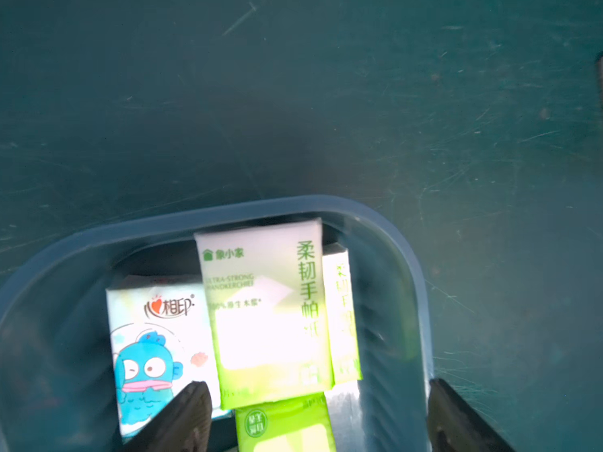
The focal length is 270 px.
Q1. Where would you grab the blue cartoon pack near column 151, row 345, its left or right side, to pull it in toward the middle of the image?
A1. Right

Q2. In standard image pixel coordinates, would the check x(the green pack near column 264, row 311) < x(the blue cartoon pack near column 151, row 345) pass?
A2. No

